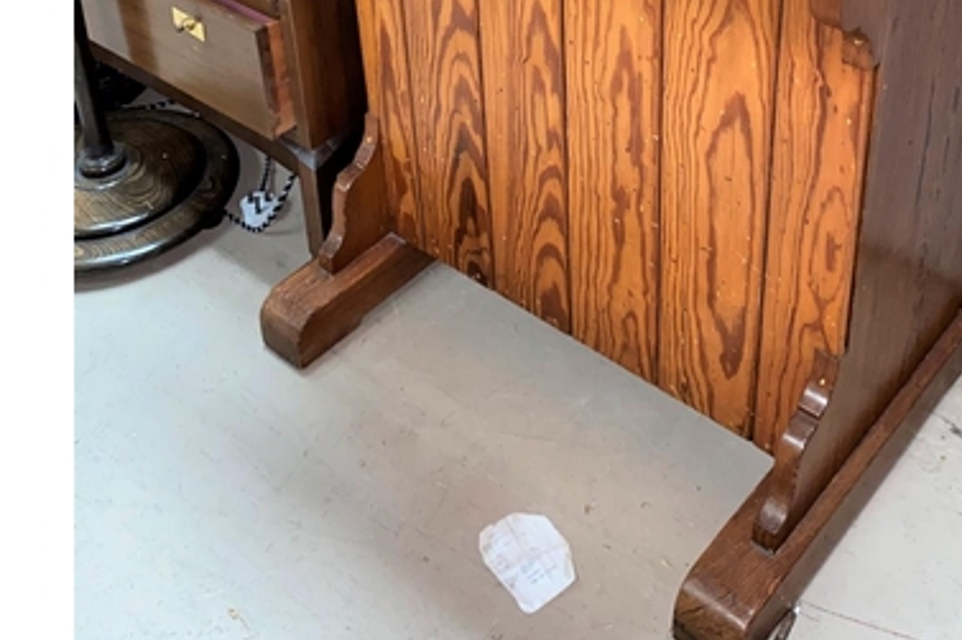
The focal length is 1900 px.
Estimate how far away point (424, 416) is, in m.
1.863
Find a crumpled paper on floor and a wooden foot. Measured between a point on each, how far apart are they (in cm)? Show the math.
Crumpled paper on floor: pixel (529, 559), depth ≈ 171.5 cm
Wooden foot: pixel (782, 574), depth ≈ 162.8 cm
Offset in the image plane ≈ 22.0 cm
Depth offset = 171.5 - 162.8 = 8.7 cm
Straight-line distance = √(offset in the image plane² + depth offset²) = √(22.0² + 8.7²) = 23.7 cm
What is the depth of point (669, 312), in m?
1.751
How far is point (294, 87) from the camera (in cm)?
190.3
